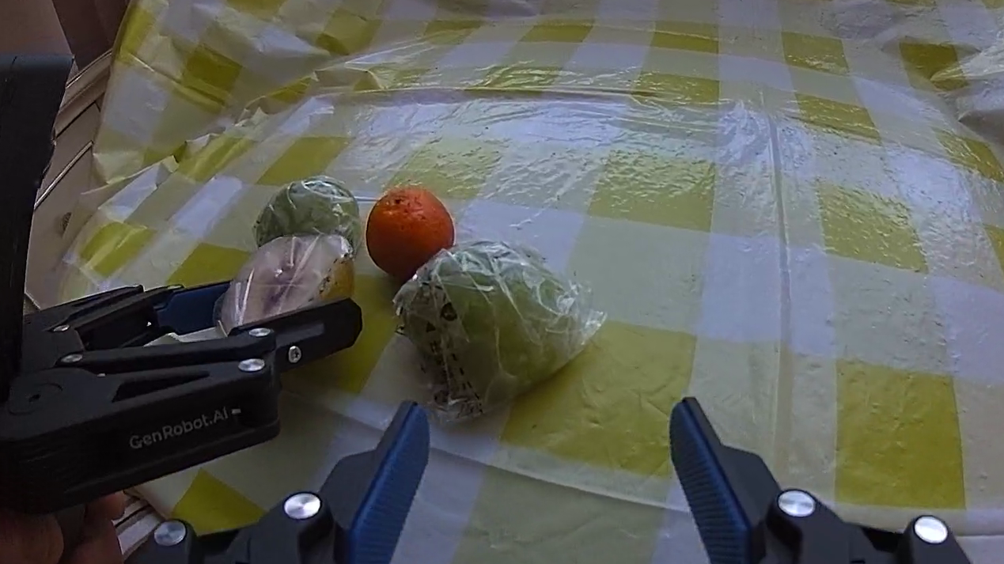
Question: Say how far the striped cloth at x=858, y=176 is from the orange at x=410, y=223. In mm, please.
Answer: 231

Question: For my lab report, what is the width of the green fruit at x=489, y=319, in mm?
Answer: 54

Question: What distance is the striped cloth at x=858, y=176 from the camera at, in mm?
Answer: 225

